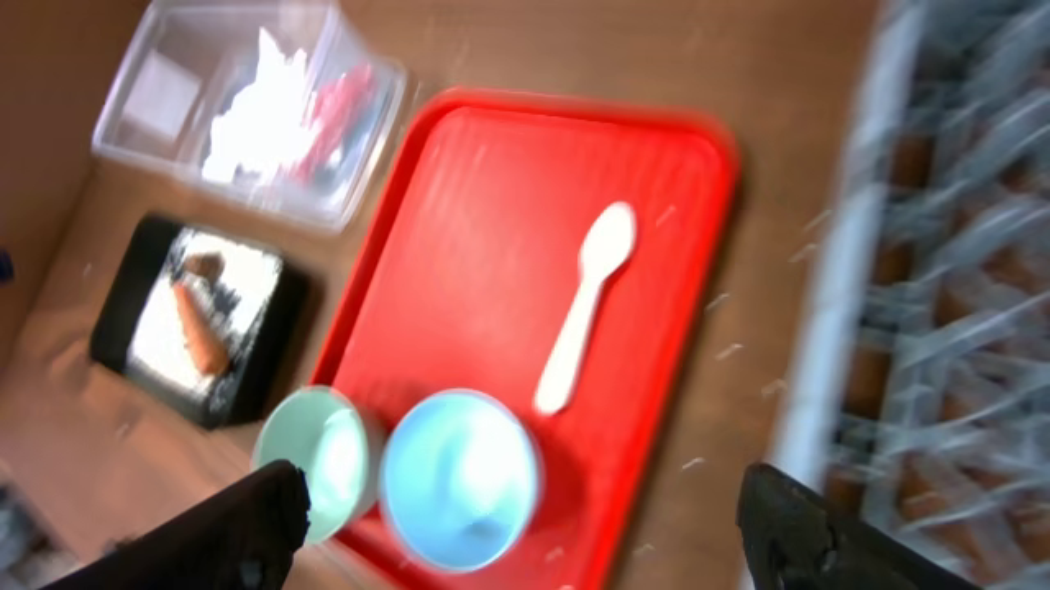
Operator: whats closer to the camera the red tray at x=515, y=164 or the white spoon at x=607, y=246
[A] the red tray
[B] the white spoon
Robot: B
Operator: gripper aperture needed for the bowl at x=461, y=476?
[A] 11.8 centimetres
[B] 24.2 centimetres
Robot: A
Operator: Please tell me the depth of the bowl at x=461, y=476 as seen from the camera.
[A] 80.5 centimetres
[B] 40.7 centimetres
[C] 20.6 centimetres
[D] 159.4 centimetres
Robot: B
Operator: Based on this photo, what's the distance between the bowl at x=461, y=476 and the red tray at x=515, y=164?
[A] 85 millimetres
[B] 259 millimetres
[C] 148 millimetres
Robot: B
